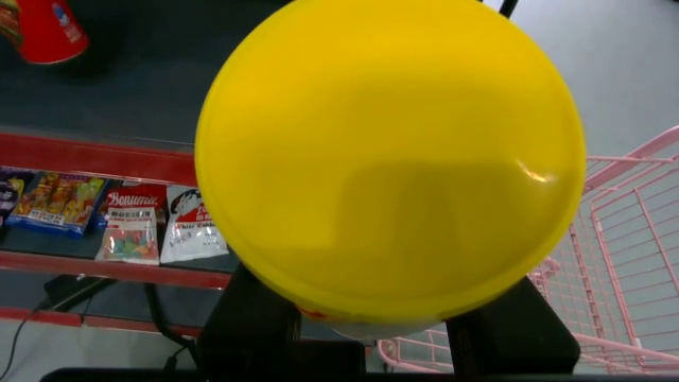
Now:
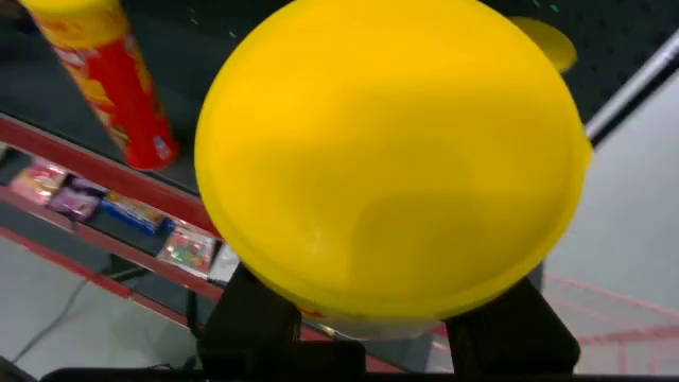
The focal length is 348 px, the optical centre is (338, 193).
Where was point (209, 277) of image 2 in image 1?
[161, 261]
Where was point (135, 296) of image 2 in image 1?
[89, 320]
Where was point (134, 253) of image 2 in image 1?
[67, 263]
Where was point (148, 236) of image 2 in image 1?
[77, 239]
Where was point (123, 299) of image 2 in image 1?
[76, 328]
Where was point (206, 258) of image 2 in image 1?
[152, 243]
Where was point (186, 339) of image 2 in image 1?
[158, 346]
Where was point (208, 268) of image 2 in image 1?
[158, 253]
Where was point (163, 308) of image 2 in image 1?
[126, 321]
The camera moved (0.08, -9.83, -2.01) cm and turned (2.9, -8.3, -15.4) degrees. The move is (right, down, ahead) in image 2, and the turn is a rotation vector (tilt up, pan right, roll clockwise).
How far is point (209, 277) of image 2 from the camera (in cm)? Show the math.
Same point in image 1: (161, 261)
Lens distortion: small
Corrected for the turn = (161, 261) rotated by (-2.9, 8.3, 15.4) degrees = (206, 234)
Parallax in y = 234 - 277 = -43 px
Pixels from centre = 234 - 193 = 41 px
Depth = (focal length · move down - pixels from centre · move ahead) / parallax = (348 · (-9.83) - 41 · (-2.01)) / (-43) = (-3420.84 - (-82.41)) / (-43) = -3338.43 / (-43) = 77.6 cm
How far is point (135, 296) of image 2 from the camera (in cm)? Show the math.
Same point in image 1: (89, 320)
Lens distortion: small
Corrected for the turn = (89, 320) rotated by (-2.9, 8.3, 15.4) degrees = (131, 268)
Parallax in y = 268 - 296 = -28 px
Pixels from centre = 268 - 193 = 75 px
Depth = (focal length · move down - pixels from centre · move ahead) / parallax = (348 · (-9.83) - 75 · (-2.01)) / (-28) = (-3420.84 - (-150.75)) / (-28) = -3270.09 / (-28) = 116.8 cm
